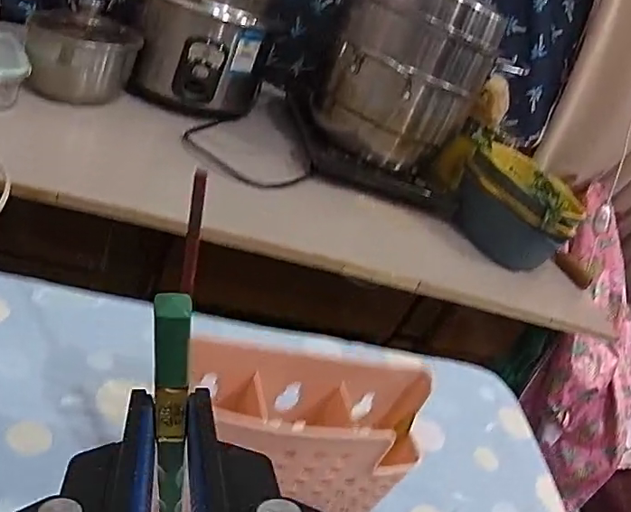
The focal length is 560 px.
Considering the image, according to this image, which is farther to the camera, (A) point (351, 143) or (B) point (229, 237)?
(A) point (351, 143)

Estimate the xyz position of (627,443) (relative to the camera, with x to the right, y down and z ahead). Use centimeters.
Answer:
(73.0, 40.1, 106.0)

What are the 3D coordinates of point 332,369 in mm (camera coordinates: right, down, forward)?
(13, 74, 363)

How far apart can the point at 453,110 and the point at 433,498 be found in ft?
1.976

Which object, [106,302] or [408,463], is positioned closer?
[408,463]

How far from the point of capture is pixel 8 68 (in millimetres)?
626

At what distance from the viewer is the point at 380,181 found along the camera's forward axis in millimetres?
890

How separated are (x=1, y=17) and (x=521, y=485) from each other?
124.2 cm

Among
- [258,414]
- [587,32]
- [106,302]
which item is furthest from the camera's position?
[587,32]

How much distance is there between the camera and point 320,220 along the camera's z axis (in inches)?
29.97

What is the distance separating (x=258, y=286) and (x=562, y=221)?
0.508 metres

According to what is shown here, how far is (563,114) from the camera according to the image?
45.91 inches

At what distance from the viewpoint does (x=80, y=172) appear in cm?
61.4

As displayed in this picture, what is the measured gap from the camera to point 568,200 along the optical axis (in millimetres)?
924

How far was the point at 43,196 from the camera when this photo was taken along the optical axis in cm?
56.0

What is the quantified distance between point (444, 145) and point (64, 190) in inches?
24.34

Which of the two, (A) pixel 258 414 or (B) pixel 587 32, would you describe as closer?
(A) pixel 258 414

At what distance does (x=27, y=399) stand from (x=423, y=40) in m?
0.706

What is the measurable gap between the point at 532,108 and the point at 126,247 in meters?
0.931

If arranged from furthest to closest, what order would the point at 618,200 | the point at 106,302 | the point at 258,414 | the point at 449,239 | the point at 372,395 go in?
the point at 618,200
the point at 449,239
the point at 106,302
the point at 372,395
the point at 258,414

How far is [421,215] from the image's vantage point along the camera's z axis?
3.098 ft

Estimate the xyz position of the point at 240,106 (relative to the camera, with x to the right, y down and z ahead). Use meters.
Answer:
(-0.122, -0.257, 0.922)

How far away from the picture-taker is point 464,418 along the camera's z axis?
593 millimetres
